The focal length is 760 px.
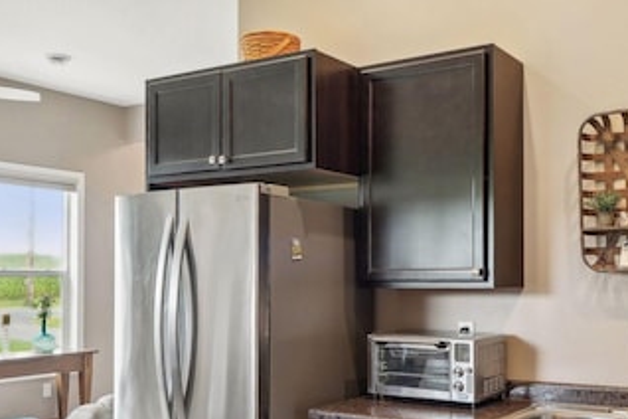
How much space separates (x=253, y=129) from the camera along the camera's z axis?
10.2ft

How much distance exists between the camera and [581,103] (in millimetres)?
2793

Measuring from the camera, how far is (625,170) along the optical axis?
2642mm

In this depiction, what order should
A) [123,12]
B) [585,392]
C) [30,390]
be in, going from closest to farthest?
1. [585,392]
2. [123,12]
3. [30,390]

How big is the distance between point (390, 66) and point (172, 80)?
978 millimetres

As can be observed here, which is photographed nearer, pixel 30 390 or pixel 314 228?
pixel 314 228

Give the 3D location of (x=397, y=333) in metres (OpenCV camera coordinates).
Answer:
(0.35, 0.51, 3.11)

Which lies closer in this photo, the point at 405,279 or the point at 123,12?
the point at 405,279

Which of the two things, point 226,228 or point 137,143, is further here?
point 137,143

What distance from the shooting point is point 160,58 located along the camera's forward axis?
19.2 ft

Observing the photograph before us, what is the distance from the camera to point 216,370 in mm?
2817

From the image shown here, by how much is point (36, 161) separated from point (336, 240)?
14.1ft

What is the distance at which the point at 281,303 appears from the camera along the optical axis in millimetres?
2774

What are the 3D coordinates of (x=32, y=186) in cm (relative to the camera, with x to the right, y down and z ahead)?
(-232, -17, 669)

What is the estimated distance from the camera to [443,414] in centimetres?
258

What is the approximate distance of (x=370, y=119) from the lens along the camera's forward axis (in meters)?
3.06

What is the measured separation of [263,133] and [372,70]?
0.50 meters

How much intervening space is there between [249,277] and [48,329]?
4.49 metres

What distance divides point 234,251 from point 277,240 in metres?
0.16

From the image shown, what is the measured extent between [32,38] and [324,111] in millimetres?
3227

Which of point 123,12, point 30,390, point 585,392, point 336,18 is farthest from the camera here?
point 30,390

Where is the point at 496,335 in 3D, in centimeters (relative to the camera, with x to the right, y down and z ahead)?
(71, 49, 288)

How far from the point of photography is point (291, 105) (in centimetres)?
297
